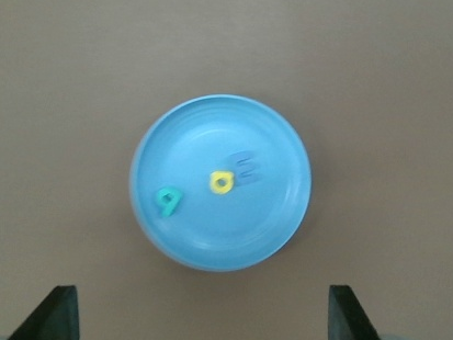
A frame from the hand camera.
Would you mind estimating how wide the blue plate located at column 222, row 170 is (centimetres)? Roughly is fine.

20 centimetres.

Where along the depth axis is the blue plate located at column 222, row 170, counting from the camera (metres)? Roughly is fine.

0.49 metres.

